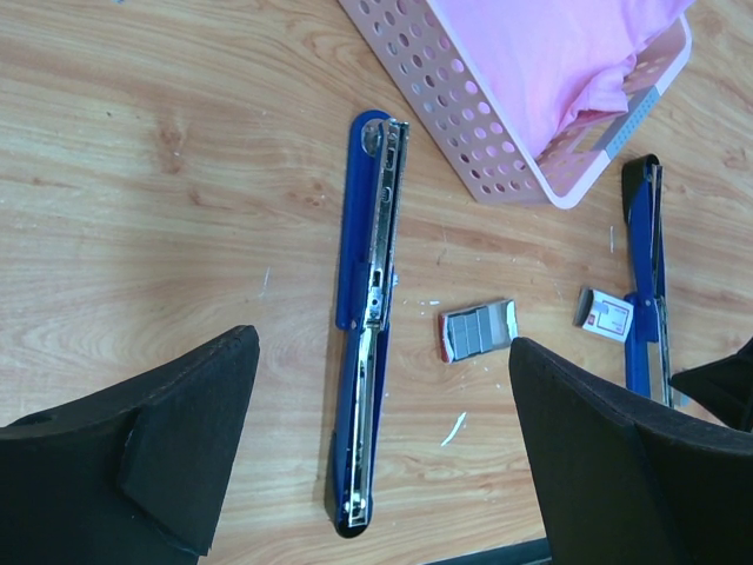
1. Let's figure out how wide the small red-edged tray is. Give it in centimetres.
4 centimetres.
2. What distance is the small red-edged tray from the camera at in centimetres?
37 centimetres.
